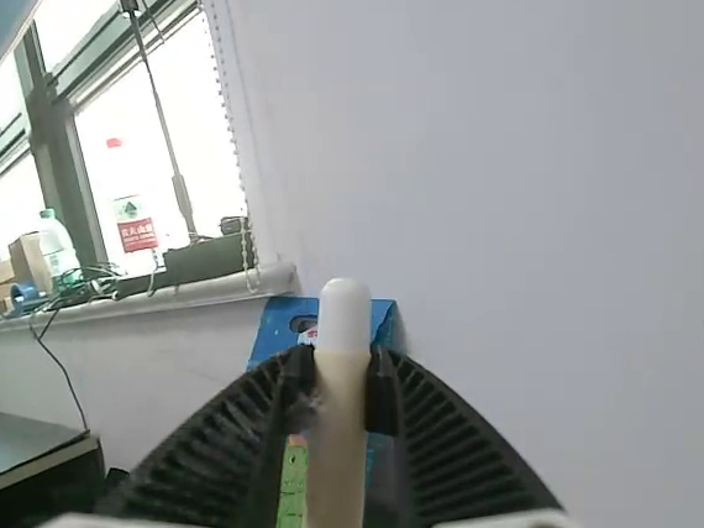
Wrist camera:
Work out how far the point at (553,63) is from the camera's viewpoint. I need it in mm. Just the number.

391

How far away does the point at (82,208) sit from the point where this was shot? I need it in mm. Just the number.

1388

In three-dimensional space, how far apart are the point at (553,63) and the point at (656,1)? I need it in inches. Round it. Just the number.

3

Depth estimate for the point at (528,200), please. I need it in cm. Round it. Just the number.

42

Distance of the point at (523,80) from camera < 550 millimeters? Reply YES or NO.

YES.

